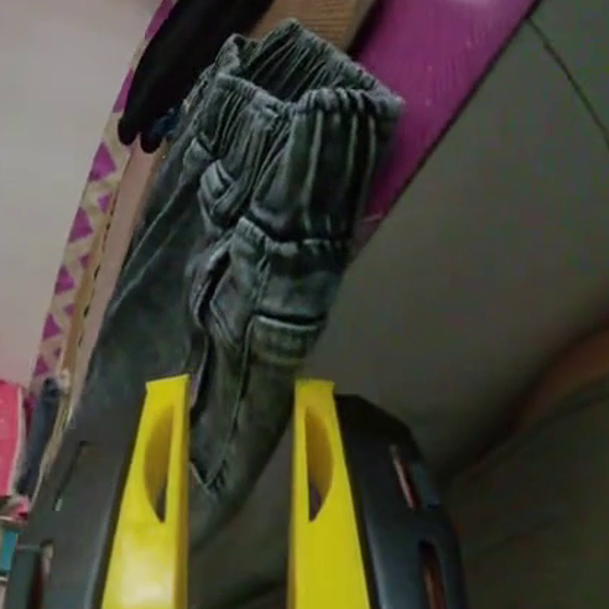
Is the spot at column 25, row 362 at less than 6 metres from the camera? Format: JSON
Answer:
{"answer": true}
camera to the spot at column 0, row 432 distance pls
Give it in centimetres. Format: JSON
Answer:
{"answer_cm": 260.1}
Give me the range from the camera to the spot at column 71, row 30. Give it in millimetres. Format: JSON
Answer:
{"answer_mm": 1662}
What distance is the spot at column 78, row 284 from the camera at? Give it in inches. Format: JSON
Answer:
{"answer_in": 99.8}
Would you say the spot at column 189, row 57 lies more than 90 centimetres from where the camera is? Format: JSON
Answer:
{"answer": false}
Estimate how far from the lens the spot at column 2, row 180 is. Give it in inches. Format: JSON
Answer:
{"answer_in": 78.3}
